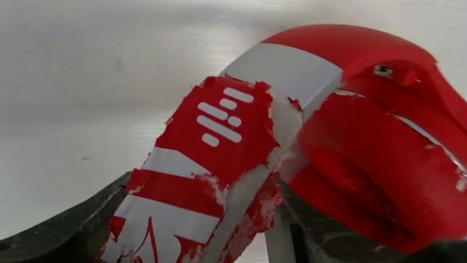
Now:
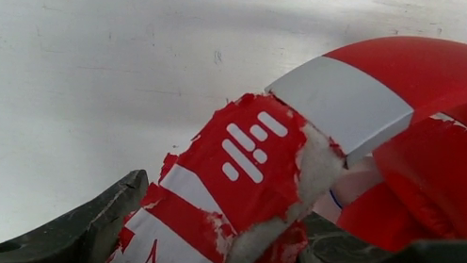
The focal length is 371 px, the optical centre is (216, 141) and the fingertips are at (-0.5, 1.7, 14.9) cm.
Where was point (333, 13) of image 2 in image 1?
[228, 14]
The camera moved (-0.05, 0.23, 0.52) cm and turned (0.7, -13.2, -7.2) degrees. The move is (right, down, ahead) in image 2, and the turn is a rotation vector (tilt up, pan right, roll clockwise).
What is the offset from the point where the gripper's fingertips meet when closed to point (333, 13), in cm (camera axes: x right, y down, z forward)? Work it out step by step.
Match in image 1: (228, 14)
Lens distortion: small
With the camera's turn undone = (228, 14) rotated by (-0.7, 13.2, 7.2) degrees = (332, 22)
Parallax in y = 22 - 13 = 9 px, too small to triangulate
Depth ~ 16.1 cm
Right of the camera = (x - centre x) * depth / focal length = (333 - 216) * 16.1 / 371 = 5.1 cm
Down from the camera = (y - centre y) * depth / focal length = (13 - 141) * 16.1 / 371 = -5.6 cm
From the fingertips = (right, down, depth) - fingertips = (5.1, -5.6, 16.1) - (-0.5, 1.7, 14.9) = (5.6, -7.3, 1.2) cm
Between the fingers? no
